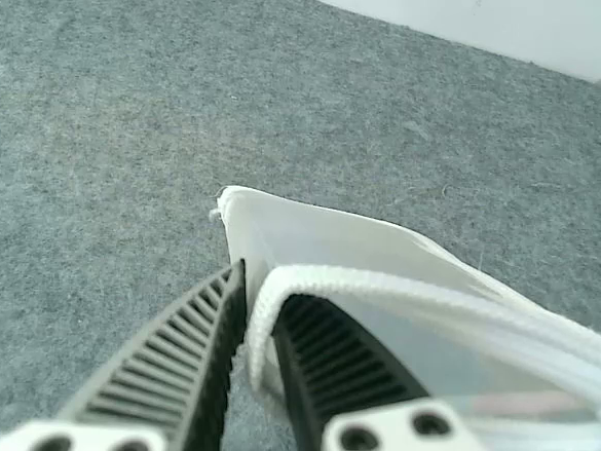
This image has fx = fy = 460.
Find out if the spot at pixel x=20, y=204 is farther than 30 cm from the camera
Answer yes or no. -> yes
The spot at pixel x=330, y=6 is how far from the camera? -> 56.4 cm
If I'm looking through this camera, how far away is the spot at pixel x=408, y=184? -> 45.7 cm
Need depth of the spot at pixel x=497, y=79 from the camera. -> 54.8 cm
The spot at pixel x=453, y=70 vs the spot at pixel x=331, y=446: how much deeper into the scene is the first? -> 47.5 cm
